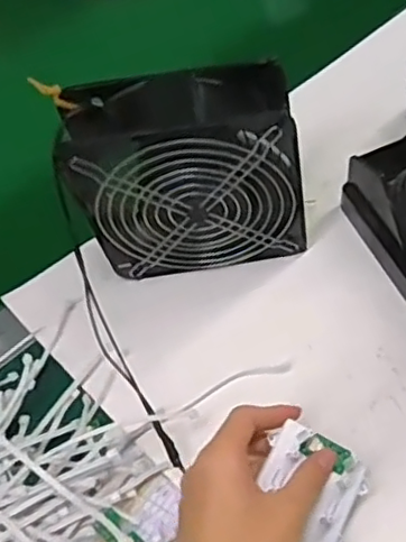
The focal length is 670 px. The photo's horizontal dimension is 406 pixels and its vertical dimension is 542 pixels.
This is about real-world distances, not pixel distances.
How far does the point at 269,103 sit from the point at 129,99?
0.089 m

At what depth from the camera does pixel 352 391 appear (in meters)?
0.454

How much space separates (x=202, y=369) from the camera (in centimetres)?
48.9

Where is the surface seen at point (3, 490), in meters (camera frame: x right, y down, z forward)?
(-0.121, 0.138, 0.432)

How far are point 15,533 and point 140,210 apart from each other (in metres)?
0.219

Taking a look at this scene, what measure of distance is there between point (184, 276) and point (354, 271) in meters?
0.134

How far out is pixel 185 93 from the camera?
17.01 inches

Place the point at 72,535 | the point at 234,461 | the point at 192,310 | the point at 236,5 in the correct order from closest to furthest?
the point at 234,461, the point at 72,535, the point at 192,310, the point at 236,5

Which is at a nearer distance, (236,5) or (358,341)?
(358,341)

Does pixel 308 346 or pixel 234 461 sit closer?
pixel 234 461

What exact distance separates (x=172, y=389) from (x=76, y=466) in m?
0.081

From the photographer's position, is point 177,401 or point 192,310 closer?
point 177,401

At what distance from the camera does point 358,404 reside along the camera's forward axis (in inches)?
17.63

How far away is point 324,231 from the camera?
541 mm

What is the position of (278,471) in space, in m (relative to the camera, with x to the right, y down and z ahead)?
(0.045, 0.120, 0.390)

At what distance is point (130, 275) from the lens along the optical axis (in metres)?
0.539

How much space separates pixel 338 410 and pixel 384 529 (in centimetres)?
8.5

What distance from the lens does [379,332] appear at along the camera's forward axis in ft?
1.557

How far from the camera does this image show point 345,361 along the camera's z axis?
0.470 m

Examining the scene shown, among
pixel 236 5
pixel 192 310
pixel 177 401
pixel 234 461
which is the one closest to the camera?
pixel 234 461

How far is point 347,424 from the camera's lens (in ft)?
1.451

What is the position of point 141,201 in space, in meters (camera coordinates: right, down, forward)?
(-0.038, -0.045, 0.467)

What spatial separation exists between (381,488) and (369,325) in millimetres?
120
